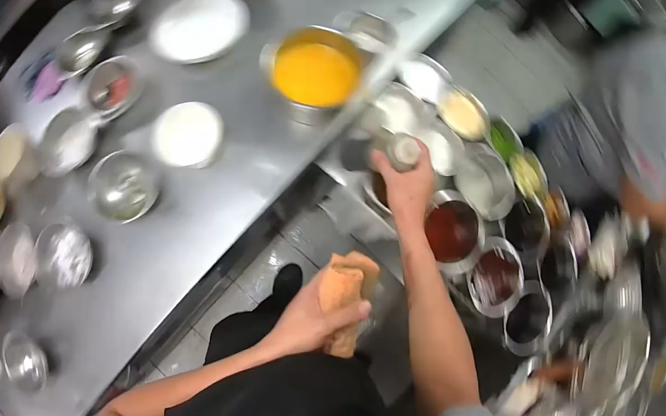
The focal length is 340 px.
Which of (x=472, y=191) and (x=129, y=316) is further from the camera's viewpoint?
(x=472, y=191)

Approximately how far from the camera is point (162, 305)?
2.094 ft

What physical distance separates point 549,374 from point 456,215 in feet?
1.853

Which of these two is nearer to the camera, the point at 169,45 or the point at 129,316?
the point at 129,316

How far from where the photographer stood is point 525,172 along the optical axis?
0.786 meters

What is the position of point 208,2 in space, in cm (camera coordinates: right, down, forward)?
(-29.5, -53.8, 72.4)

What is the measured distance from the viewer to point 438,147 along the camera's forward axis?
2.584 feet

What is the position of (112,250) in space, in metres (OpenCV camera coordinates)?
(-0.490, 0.090, 0.647)

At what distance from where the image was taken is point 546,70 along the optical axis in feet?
6.288

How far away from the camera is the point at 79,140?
624mm

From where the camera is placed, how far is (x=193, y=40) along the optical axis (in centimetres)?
70.2

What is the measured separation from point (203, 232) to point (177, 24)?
1.765 feet

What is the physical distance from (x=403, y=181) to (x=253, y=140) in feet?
1.277

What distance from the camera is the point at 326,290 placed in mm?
384

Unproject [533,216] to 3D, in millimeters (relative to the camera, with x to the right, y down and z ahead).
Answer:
(519, 11, 771)

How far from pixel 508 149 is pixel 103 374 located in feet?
3.746

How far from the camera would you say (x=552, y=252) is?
84.5cm

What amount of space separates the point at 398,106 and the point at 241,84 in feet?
1.262

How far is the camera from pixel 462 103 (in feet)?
2.533

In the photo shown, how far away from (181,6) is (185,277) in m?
0.691
